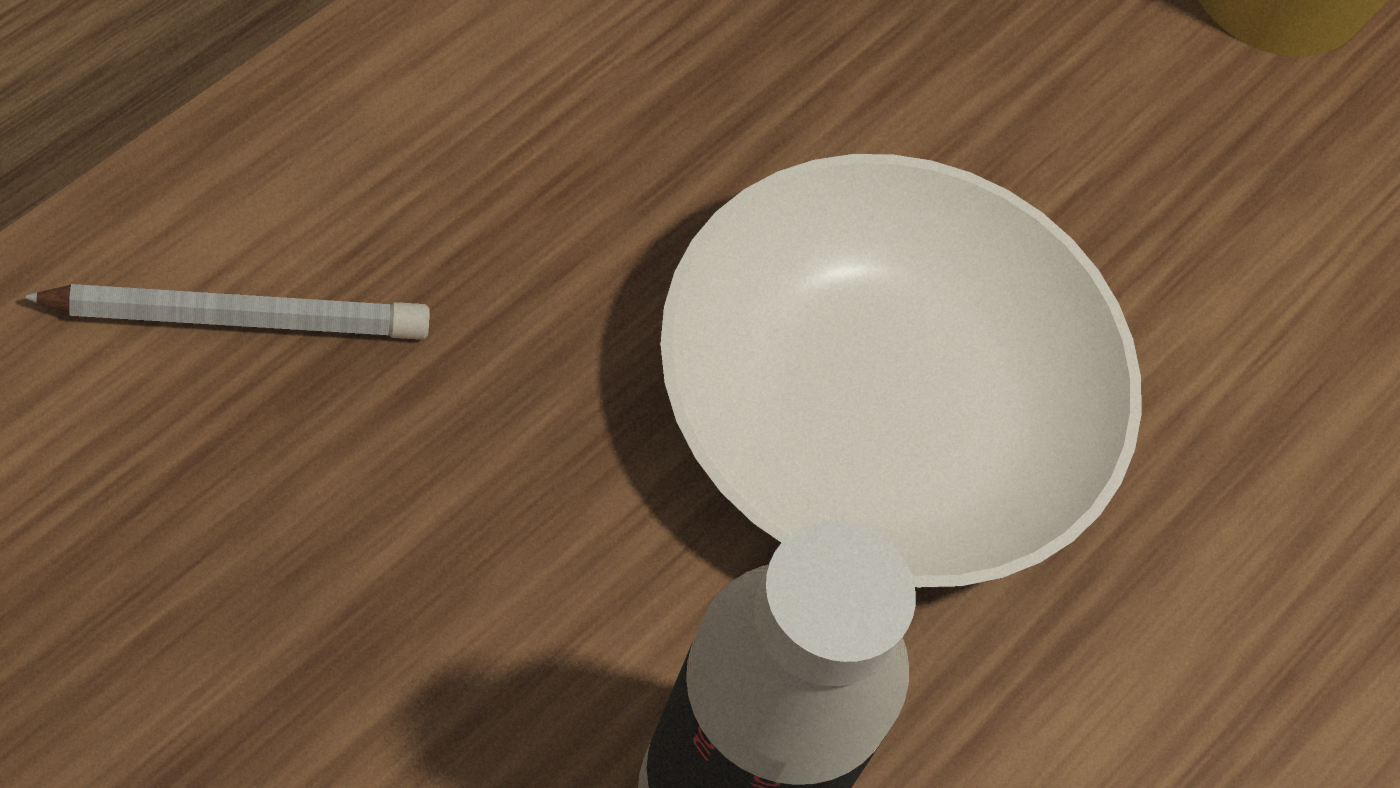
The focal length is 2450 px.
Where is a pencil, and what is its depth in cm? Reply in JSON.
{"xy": [238, 310], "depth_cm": 61.5}
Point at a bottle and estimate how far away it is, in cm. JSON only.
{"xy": [792, 669], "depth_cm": 48.1}
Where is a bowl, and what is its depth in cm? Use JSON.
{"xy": [902, 364], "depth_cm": 64.5}
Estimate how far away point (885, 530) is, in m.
0.619
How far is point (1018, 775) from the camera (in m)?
0.600
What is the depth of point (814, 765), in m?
0.502
